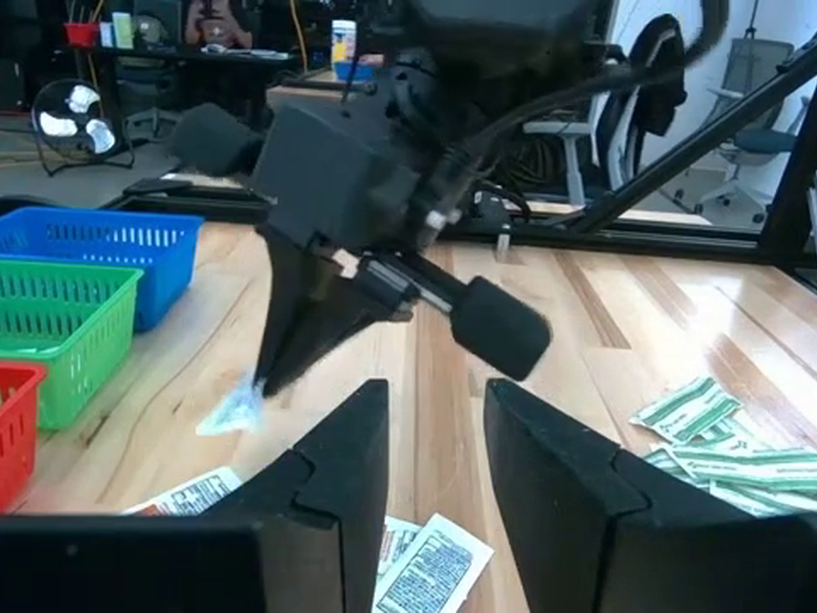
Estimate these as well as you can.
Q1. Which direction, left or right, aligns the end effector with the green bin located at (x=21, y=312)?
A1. Left, that's it.

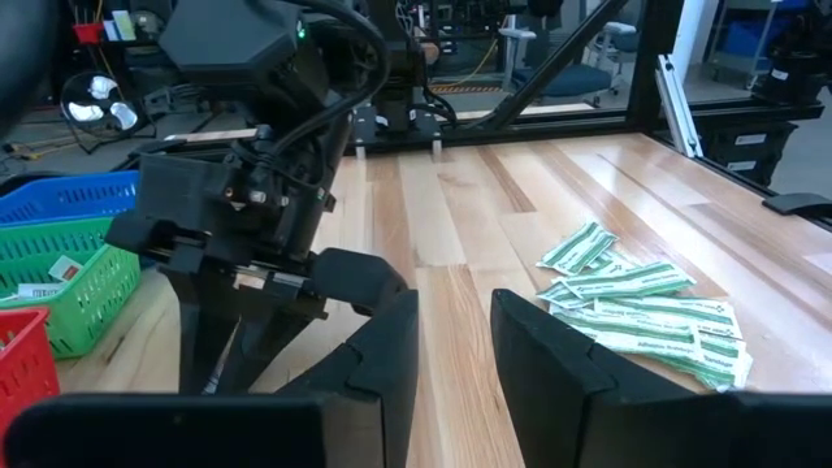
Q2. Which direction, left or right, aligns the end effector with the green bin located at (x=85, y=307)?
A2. Left, that's it.

